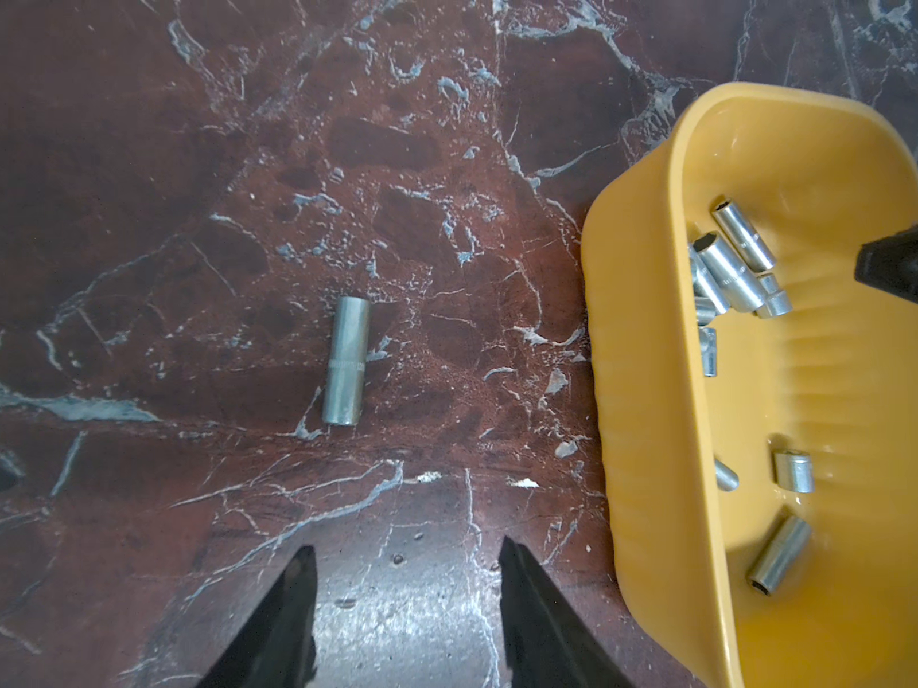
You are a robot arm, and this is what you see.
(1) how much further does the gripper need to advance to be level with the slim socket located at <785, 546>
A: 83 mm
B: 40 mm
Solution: A
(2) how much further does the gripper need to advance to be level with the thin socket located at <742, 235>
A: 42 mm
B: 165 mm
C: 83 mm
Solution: B
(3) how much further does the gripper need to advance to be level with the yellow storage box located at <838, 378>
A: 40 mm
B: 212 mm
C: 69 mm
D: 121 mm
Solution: D
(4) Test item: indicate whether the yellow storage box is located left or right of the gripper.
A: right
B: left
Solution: A
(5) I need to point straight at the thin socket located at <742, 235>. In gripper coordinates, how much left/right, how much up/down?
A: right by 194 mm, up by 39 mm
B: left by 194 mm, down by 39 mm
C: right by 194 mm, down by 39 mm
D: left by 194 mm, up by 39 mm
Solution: A
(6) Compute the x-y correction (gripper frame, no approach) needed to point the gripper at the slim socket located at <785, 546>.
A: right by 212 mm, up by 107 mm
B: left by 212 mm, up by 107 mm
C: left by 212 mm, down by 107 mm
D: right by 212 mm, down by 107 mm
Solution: D
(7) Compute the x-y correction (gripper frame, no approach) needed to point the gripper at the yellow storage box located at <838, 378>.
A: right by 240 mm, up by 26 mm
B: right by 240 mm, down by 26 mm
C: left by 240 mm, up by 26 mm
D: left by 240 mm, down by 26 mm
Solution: B
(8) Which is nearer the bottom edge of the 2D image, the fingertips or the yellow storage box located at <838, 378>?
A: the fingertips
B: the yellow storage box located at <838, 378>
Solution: A
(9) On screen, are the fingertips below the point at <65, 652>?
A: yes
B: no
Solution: B
